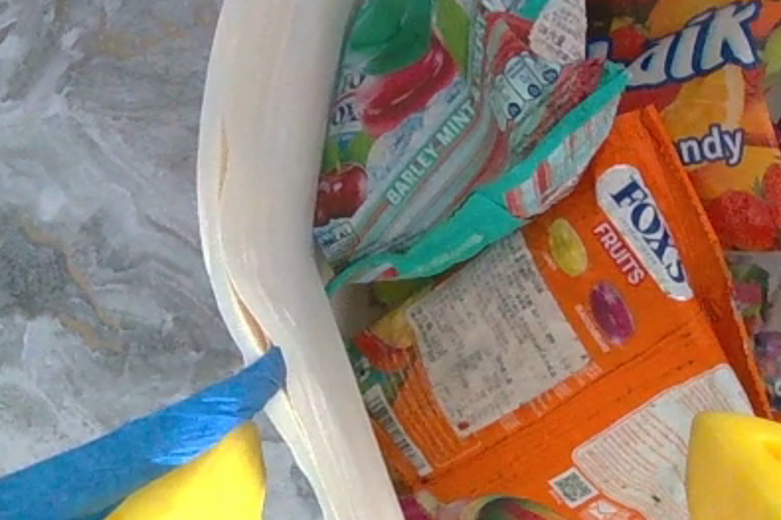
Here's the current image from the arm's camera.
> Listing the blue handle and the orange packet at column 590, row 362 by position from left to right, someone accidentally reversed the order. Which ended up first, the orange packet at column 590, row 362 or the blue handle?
The orange packet
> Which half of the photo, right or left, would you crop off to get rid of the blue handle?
Left
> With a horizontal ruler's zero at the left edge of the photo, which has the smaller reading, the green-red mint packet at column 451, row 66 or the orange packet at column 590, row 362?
The green-red mint packet
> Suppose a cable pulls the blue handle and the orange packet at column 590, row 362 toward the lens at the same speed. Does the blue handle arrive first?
Yes
